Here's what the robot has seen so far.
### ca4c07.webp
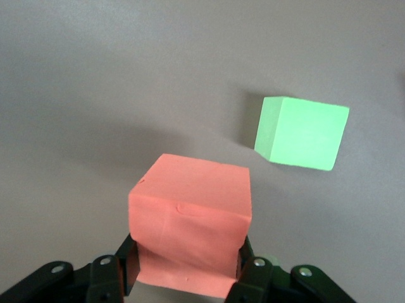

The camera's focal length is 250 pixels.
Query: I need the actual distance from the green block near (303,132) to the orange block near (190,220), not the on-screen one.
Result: approx. 14.0 centimetres
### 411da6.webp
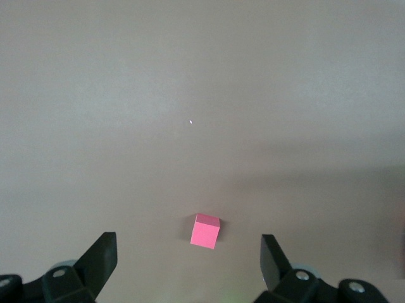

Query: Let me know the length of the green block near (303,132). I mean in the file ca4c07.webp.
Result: approx. 8.9 centimetres
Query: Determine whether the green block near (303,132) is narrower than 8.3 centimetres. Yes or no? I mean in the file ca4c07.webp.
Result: yes
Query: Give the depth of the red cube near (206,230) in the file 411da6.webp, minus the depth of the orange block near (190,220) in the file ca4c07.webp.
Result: 48.0 centimetres
